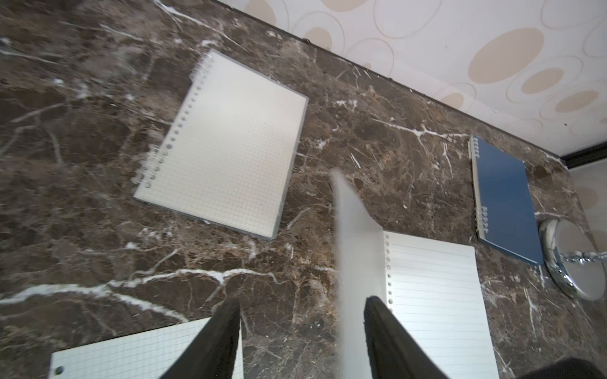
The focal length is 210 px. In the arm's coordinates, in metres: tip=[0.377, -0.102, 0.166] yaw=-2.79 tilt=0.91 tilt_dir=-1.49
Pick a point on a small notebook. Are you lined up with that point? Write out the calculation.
Small notebook: at (216, 174)
Going straight down, the gripper lands at: (255, 293)
Offset right in the picture ≈ -0.057 m
Offset up in the picture ≈ 0.121 m
Picture right, in the arm's axes = (cos(yaw), sin(yaw)) = (cos(-2.79), sin(-2.79)) = (-0.939, -0.344)
Picture up, in the arm's axes = (-sin(yaw), cos(yaw)) = (0.344, -0.939)
Move = offset right × picture right + offset up × picture up = -0.057 × (-0.939, -0.344) + 0.121 × (0.344, -0.939) = (0.095, -0.094) m
Target = tip + move = (0.377, -0.102) + (0.095, -0.094) = (0.472, -0.196) m
Length of the move = √(0.095² + (-0.094)²) = 0.134 m
Lined up (within 0.02 m)? 0.134 ≥ 0.02, so no
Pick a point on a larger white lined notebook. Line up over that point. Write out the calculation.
Larger white lined notebook: at (418, 273)
Going straight down, the gripper lands at: (255, 293)
Offset right in the picture ≈ 0.229 m
Offset up in the picture ≈ 0.023 m
Picture right, in the arm's axes = (cos(yaw), sin(yaw)) = (cos(-2.79), sin(-2.79)) = (-0.939, -0.344)
Picture up, in the arm's axes = (-sin(yaw), cos(yaw)) = (0.344, -0.939)
Move = offset right × picture right + offset up × picture up = 0.229 × (-0.939, -0.344) + 0.023 × (0.344, -0.939) = (-0.207, -0.100) m
Target = tip + move = (0.377, -0.102) + (-0.207, -0.100) = (0.170, -0.202) m
Length of the move = √((-0.207)² + (-0.100)²) = 0.230 m
Lined up before moving (within 0.02 m)? 0.230 ≥ 0.02, so no
